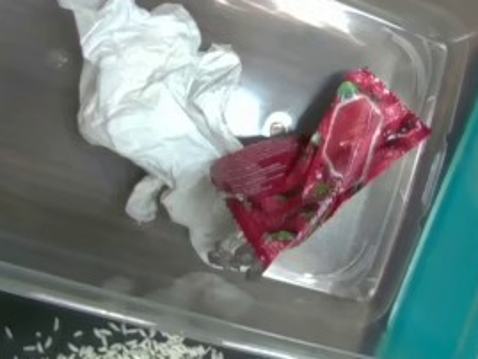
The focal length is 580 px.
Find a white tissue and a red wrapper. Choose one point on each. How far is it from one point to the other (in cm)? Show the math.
White tissue: at (155, 86), depth ≈ 26.2 cm
Red wrapper: at (290, 178), depth ≈ 28.8 cm
Gap in the image plane ≈ 7.5 cm
Depth gap = 28.8 - 26.2 = 2.6 cm
Straight-line distance = sqrt(gap in the image plane^2 + depth gap^2) = sqrt(7.5^2 + 2.6^2) = 7.9 cm
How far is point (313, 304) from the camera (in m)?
0.33
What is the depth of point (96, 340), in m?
0.31
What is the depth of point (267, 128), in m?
0.32
